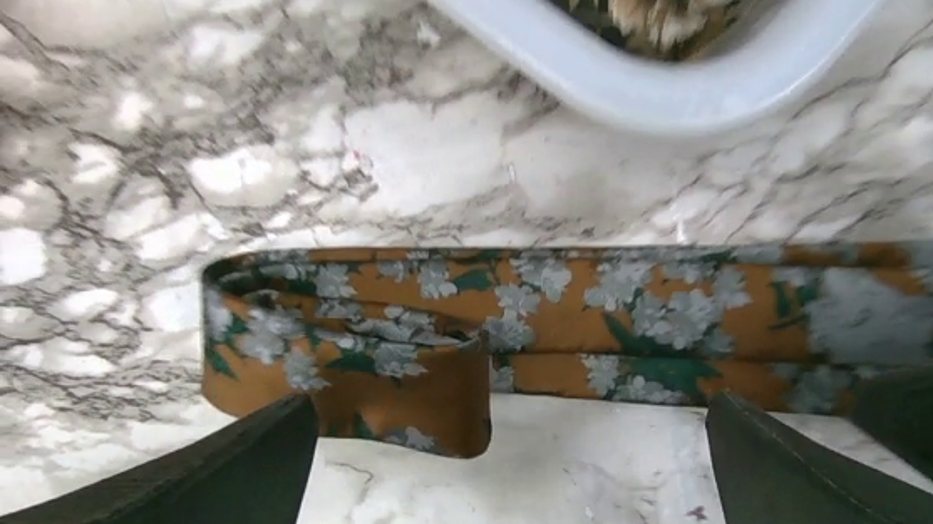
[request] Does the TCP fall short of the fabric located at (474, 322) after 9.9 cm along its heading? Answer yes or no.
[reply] No
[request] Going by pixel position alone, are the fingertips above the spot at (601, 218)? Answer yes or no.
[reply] No
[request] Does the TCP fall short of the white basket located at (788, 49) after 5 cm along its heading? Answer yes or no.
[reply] No
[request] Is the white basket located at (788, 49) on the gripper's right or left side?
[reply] Right
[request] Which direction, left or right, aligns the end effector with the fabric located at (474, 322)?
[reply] Left
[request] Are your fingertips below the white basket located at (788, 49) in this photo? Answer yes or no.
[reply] Yes
